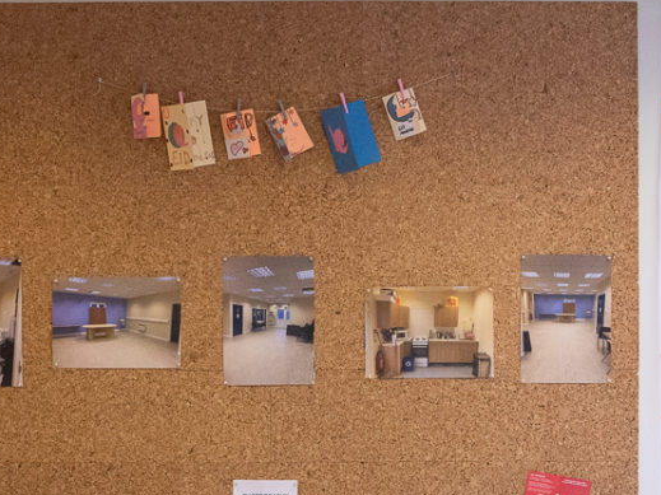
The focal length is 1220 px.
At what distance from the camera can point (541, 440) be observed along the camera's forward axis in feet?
13.7

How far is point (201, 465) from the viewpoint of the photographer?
4.08 m

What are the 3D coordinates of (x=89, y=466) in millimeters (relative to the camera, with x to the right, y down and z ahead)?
(-821, 747, 4050)

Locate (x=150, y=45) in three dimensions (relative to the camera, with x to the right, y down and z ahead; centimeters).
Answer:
(-62, -68, 417)

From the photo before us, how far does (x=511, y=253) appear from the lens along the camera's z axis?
4.21 metres

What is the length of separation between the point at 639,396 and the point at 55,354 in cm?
201

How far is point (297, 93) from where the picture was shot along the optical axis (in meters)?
4.18

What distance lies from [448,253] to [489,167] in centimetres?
33

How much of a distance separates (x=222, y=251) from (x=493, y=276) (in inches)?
36.8

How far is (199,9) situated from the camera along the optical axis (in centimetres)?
419

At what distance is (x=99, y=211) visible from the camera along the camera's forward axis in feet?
13.5

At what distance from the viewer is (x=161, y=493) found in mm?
4057

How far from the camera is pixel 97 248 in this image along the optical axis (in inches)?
162

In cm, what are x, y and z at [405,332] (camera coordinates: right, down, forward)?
(25, 30, 417)

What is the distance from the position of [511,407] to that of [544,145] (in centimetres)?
91

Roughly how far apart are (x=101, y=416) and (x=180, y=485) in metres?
0.36

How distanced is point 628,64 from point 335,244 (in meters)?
1.19

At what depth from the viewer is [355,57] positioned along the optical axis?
421 centimetres
